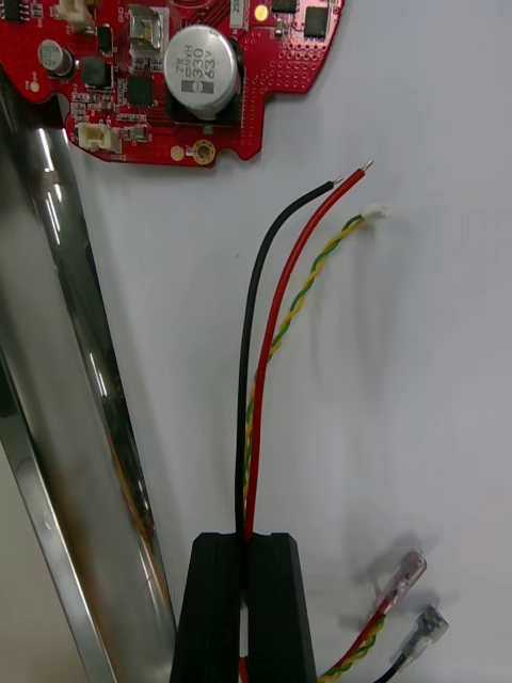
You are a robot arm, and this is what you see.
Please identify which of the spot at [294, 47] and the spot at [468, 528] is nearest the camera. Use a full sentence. Of the spot at [468, 528] and the spot at [294, 47], the one nearer the lens is the spot at [294, 47].
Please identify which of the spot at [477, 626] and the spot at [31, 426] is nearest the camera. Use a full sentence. Of the spot at [31, 426] and the spot at [477, 626], the one nearer the lens is the spot at [31, 426].
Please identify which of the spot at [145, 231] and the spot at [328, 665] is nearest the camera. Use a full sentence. Of the spot at [328, 665] and the spot at [145, 231], the one nearer the lens is the spot at [145, 231].
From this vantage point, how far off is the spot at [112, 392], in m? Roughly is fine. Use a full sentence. The estimated depth of the spot at [112, 392] from the camera is 0.14 m.
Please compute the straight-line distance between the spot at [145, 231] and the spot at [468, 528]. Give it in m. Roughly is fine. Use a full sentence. In the real scene, the spot at [145, 231] and the spot at [468, 528] are separated by 0.13 m, point to point.
